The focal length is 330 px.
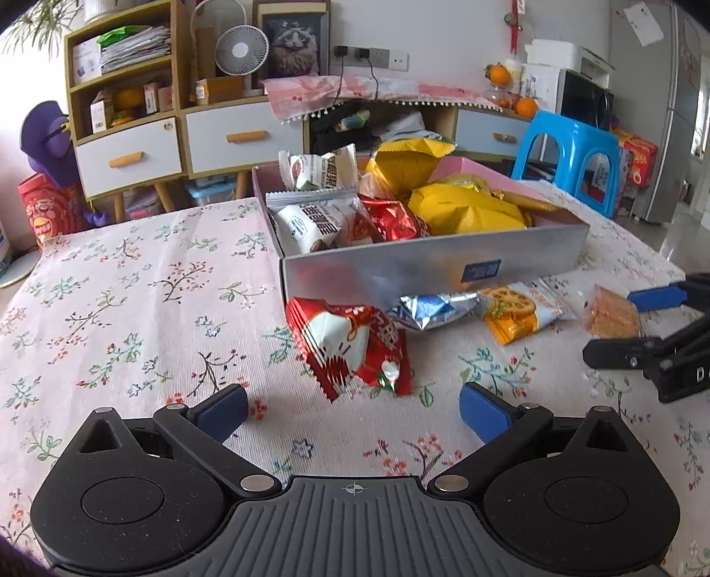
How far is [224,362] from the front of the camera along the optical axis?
171 mm

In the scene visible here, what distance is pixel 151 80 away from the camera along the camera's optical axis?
787mm

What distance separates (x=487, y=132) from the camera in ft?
3.58

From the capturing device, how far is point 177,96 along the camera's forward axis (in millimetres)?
737

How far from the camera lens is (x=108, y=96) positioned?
2.265 ft

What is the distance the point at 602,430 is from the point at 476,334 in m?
0.11

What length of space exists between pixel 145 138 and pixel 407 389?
3.465 ft

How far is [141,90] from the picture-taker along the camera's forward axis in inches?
30.38

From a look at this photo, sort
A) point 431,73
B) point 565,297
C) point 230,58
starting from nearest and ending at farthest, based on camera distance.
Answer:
point 565,297, point 230,58, point 431,73

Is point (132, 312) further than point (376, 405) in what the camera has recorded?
Yes

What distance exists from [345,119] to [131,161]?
69.2 centimetres

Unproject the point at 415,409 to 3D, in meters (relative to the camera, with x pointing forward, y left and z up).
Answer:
(0.151, -0.028, -0.049)

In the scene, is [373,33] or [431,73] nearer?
[373,33]

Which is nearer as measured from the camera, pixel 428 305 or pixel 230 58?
pixel 428 305

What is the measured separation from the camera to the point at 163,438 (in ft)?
0.26

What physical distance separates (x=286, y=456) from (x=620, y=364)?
18.7 cm

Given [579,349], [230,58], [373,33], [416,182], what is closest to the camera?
[579,349]

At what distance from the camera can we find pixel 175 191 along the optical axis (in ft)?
3.18

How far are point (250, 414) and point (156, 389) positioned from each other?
0.190ft

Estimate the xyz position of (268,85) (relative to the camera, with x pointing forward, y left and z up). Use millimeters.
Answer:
(845, 275, 689)

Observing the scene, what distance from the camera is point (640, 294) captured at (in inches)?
7.95

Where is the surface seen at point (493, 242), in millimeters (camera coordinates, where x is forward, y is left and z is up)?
(195, -87, 40)

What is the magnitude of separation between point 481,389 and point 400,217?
0.12m
